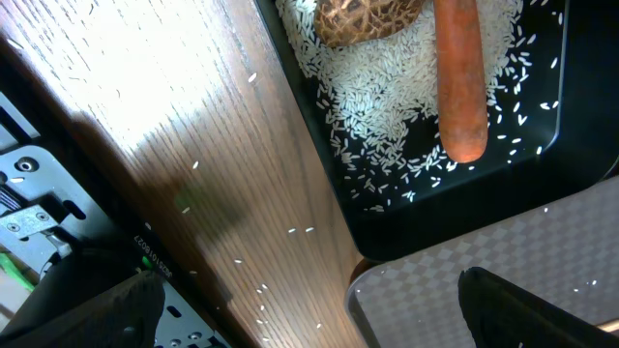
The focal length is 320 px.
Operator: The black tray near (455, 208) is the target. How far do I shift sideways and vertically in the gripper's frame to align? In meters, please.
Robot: 0.112 m to the right, 0.059 m down
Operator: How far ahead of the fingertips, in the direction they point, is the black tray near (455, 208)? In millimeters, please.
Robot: ~137 mm
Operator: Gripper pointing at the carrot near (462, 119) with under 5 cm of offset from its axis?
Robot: Nope
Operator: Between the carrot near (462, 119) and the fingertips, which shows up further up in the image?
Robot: The carrot near (462, 119)
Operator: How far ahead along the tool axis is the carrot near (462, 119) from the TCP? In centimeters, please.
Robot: ~11.5 cm
